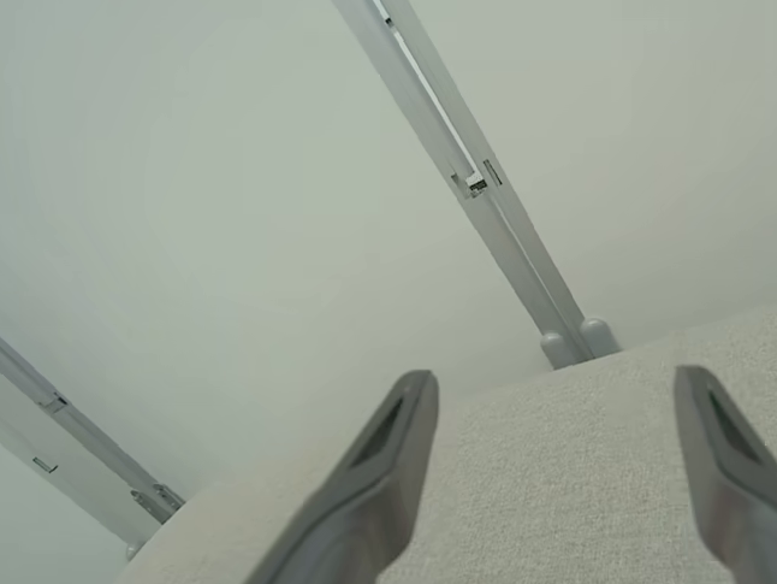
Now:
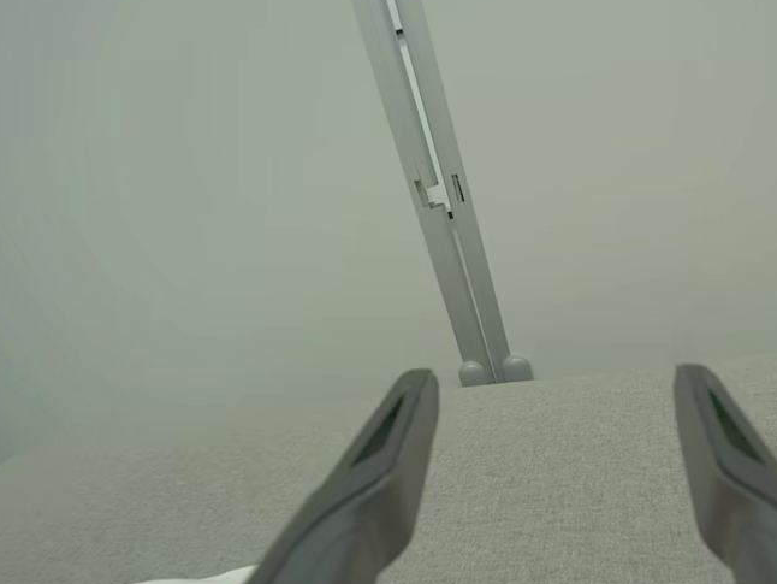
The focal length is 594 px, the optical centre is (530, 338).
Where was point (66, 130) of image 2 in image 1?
[148, 210]
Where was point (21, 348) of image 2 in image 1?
[174, 400]
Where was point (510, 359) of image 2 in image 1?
[586, 323]
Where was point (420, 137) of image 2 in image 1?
[444, 134]
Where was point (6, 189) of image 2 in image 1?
[120, 272]
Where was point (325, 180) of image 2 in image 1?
[371, 197]
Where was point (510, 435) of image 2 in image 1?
[565, 435]
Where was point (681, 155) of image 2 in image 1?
[709, 78]
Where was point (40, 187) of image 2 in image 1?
[144, 264]
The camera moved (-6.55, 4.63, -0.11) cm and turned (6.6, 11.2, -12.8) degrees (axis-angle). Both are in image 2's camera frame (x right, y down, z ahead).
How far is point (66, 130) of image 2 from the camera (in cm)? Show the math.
Match in image 1: (148, 210)
Lens distortion: too large to triangulate
Depth by eye ≈ 81.8 cm
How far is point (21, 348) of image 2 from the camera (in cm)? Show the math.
Match in image 1: (174, 400)
Lens distortion: too large to triangulate
Depth by eye ≈ 99.7 cm
